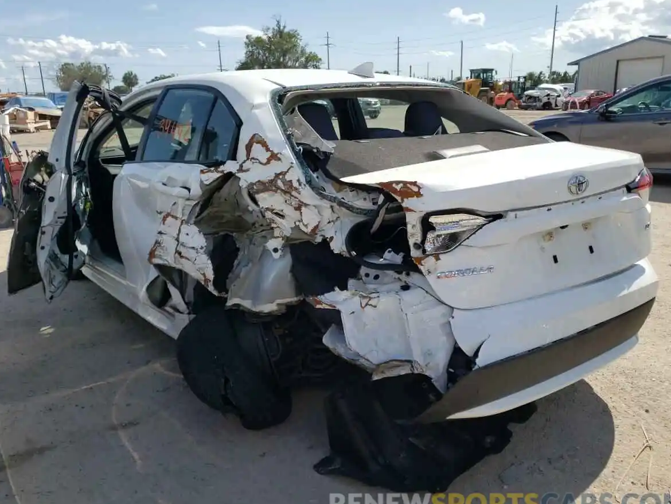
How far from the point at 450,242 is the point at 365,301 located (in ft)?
1.34

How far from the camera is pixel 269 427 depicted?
3037 mm

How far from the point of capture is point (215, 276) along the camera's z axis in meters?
2.99

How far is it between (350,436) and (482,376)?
0.73 metres

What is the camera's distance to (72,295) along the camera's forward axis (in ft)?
16.7

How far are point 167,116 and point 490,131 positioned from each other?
6.46 feet

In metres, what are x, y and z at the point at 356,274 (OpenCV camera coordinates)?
(0.09, 0.10, 2.48)

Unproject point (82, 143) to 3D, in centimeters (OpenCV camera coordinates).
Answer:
(-199, -85, 468)

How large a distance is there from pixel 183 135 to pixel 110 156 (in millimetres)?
1917

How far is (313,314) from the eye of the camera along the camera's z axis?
2669 millimetres

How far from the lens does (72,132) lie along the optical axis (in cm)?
383

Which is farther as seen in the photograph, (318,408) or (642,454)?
(318,408)

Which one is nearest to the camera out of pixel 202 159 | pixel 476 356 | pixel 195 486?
pixel 476 356

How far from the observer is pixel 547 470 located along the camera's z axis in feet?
8.68

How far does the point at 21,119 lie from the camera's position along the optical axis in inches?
988

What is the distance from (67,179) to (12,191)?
4267 millimetres

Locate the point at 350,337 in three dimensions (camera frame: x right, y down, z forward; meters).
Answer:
(0.06, 0.34, 2.37)

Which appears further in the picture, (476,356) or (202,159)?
(202,159)

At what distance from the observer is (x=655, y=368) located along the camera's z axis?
11.4 feet

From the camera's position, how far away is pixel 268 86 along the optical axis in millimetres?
3098

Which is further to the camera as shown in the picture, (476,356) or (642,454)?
(642,454)

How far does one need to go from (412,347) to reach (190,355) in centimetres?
127

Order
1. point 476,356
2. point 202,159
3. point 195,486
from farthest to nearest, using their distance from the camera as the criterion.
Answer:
point 202,159 → point 195,486 → point 476,356
